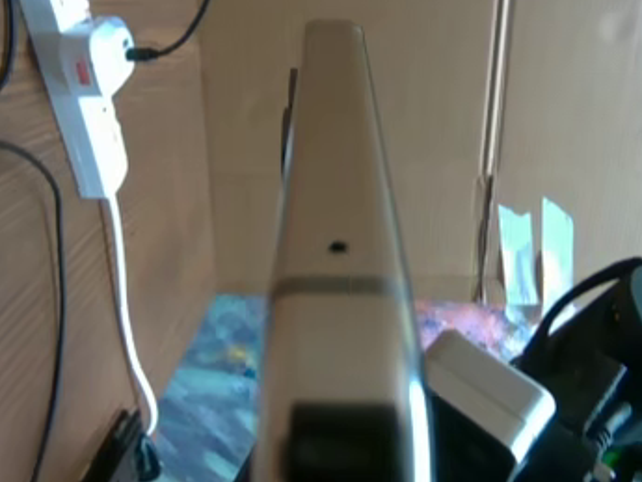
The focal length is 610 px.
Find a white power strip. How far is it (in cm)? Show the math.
Position in the image: (80, 41)
Edge pixels: (42, 77), (128, 50)
Apparent size = √((128 − 42)² + (77 − 50)²) = 90 px
True size ≈ 6.6 cm
Depth = focal length × true size / apparent size = 610 × 6.6 / 90 = 44.7 cm
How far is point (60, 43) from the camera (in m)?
0.43
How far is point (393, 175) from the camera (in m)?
0.94
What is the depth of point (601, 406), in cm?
23.4
